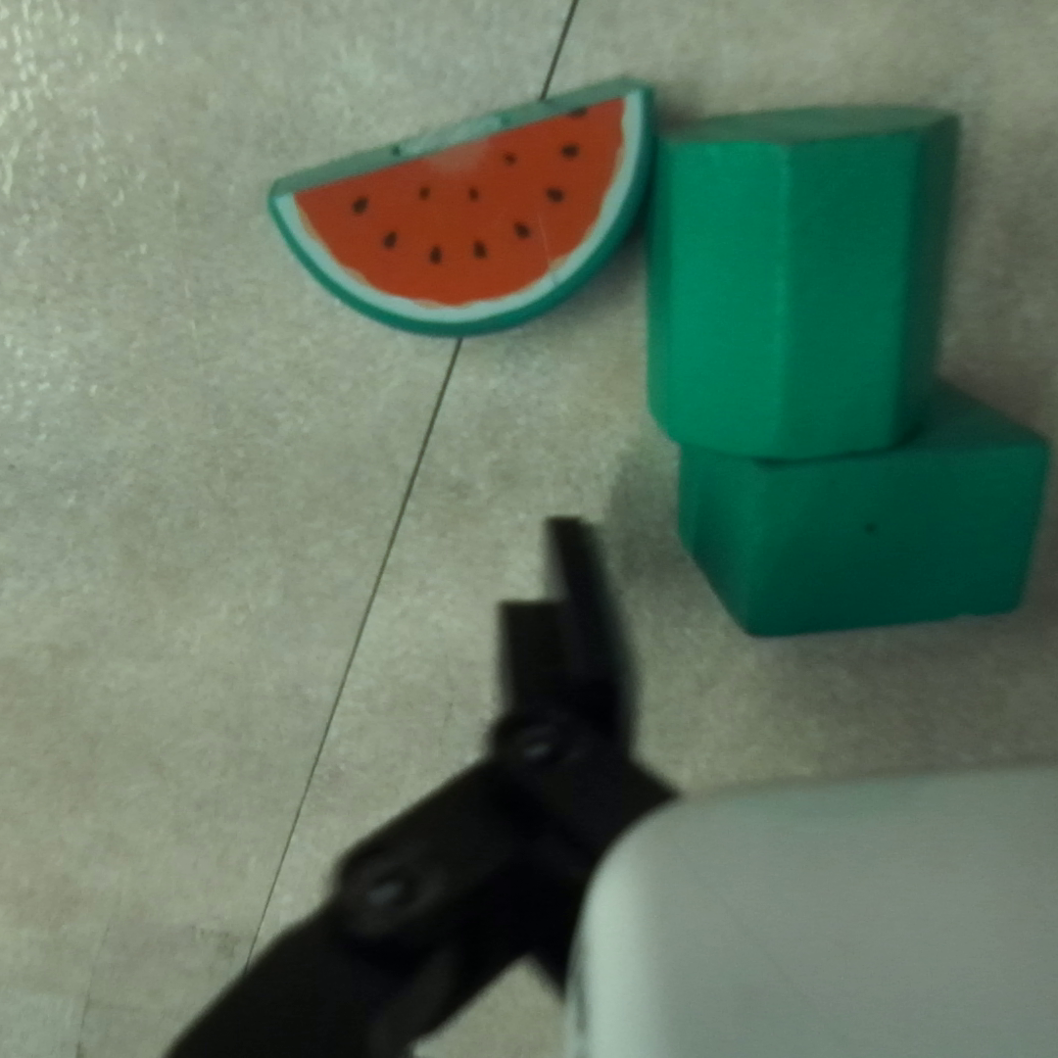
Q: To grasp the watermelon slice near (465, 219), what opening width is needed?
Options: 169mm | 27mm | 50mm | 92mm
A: 27mm
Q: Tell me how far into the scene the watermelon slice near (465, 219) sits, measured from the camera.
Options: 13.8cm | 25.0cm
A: 13.8cm
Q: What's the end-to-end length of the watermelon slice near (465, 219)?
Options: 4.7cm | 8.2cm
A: 4.7cm
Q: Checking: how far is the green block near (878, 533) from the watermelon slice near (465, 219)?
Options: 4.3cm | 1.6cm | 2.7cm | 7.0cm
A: 7.0cm
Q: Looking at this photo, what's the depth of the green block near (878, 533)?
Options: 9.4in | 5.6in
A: 5.6in
